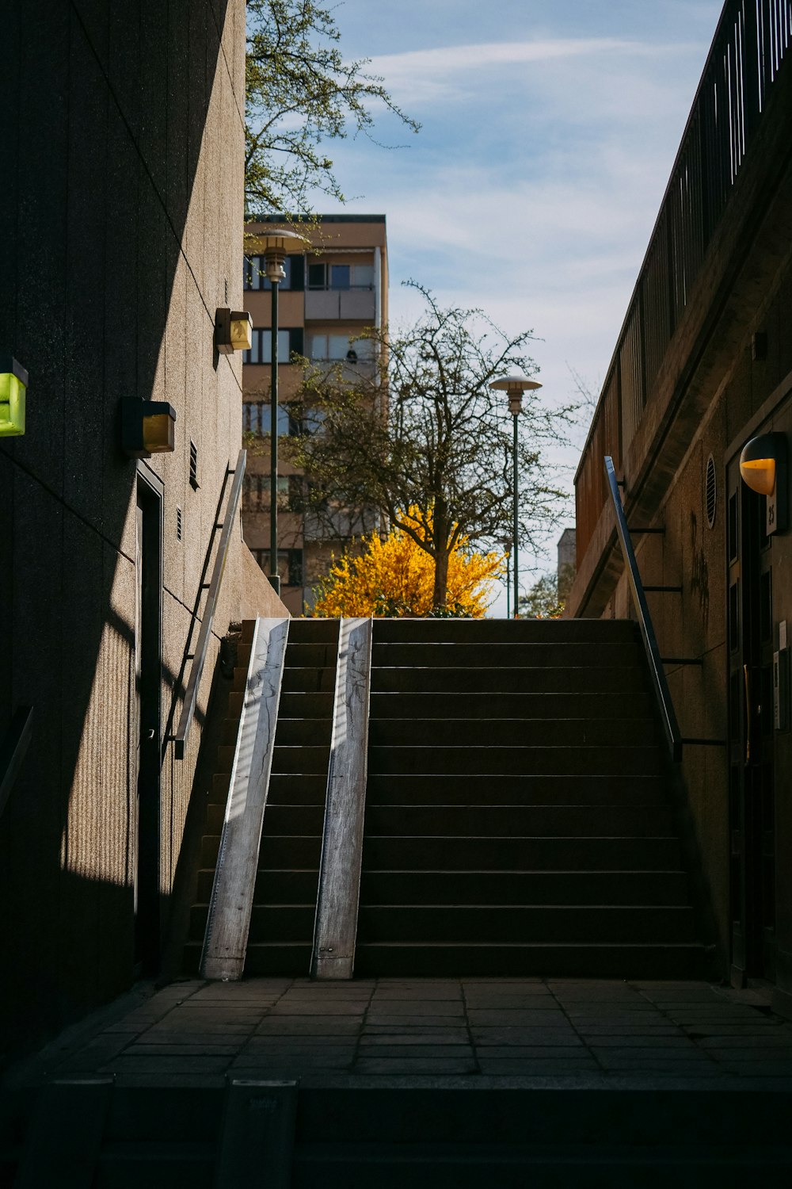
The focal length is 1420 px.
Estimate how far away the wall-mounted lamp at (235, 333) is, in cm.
1029.7
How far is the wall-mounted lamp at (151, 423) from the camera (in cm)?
666.0
